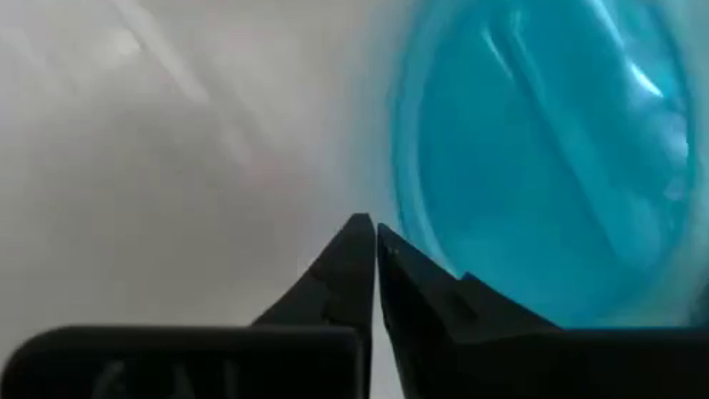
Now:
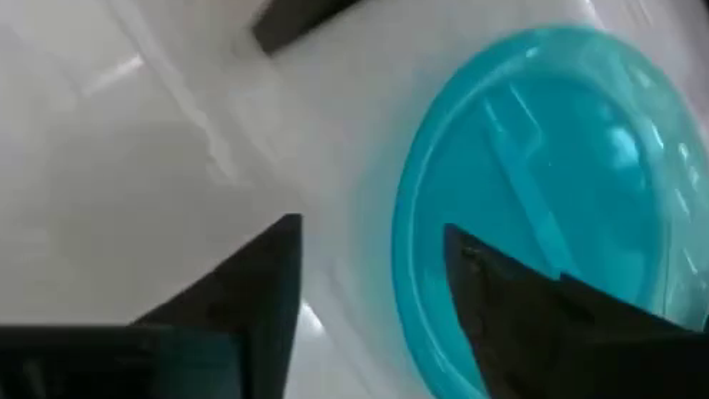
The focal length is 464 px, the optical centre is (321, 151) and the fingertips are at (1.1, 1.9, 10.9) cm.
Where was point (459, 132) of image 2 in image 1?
[453, 56]
